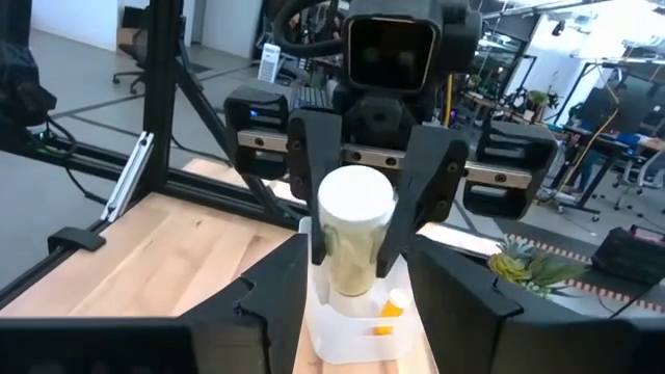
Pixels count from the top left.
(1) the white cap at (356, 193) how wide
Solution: 2.7 cm
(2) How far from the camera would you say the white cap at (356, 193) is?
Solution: 12.2 cm
